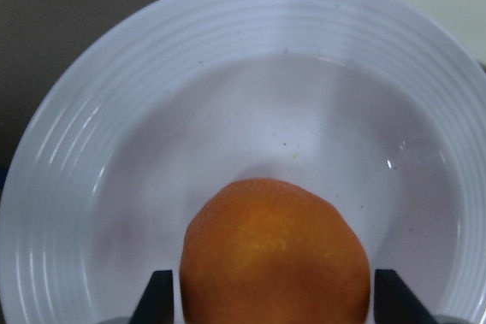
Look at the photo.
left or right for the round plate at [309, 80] right
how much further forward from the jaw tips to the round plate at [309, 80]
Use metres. 0.017 m
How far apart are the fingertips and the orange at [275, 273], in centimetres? 4.0 cm
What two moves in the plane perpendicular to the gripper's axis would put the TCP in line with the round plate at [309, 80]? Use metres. 0.017 m right, then 0.083 m up
